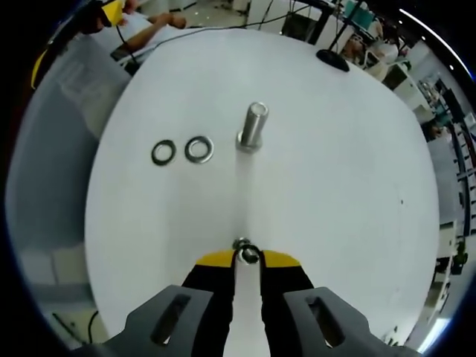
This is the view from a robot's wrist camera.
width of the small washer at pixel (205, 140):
3.5 cm.
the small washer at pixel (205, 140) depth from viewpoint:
18.5 cm.
